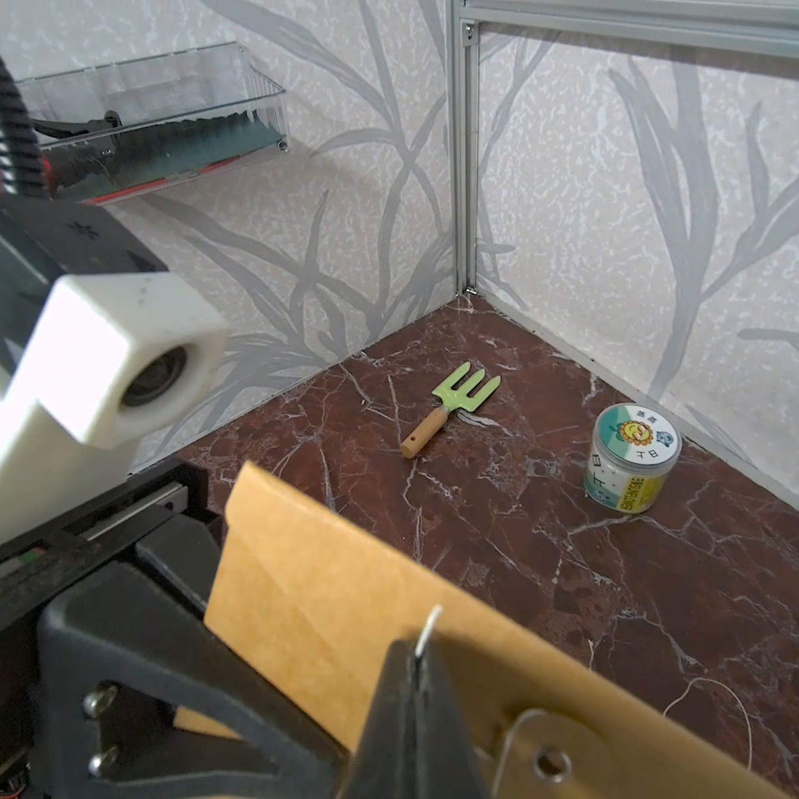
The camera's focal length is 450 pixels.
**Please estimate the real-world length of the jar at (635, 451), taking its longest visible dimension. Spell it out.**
Eleven centimetres.

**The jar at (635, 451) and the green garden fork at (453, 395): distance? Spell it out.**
Twenty-six centimetres.

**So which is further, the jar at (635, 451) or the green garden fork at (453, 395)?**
The green garden fork.

